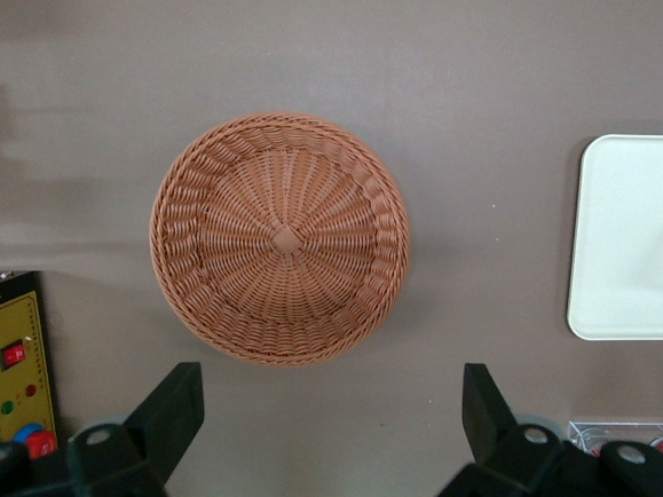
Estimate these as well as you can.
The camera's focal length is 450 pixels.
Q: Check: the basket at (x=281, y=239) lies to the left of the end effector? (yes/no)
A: yes
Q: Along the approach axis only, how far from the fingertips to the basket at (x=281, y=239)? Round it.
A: About 38 centimetres.
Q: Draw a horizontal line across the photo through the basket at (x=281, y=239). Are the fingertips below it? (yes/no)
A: Yes.
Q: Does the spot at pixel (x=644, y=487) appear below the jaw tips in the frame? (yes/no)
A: Yes.
